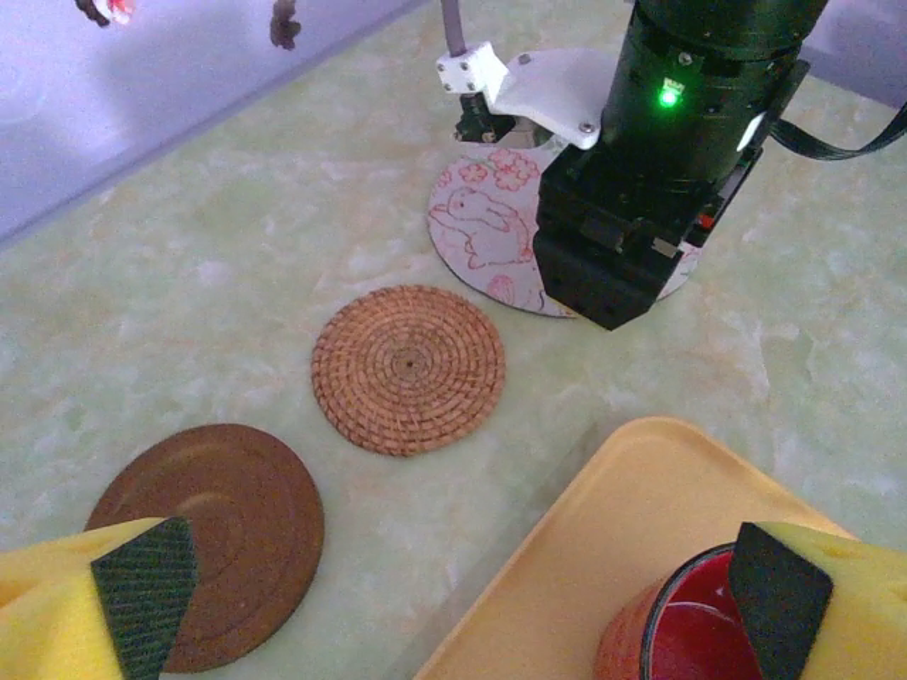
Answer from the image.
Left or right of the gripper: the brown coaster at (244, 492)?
left
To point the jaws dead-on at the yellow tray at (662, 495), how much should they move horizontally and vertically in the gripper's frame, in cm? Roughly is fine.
right by 10 cm, down by 13 cm
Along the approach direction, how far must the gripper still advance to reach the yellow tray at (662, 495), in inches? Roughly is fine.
5 in
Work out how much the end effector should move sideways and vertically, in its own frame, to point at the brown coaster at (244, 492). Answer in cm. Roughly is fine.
left by 10 cm, down by 12 cm
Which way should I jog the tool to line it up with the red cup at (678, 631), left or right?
right
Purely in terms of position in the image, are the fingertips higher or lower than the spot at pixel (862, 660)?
higher
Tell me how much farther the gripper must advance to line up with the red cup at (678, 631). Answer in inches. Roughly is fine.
3 in
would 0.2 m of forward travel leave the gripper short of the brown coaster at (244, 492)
no
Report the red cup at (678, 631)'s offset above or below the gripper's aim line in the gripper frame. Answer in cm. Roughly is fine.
down by 15 cm
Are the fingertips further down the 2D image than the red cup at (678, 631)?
no
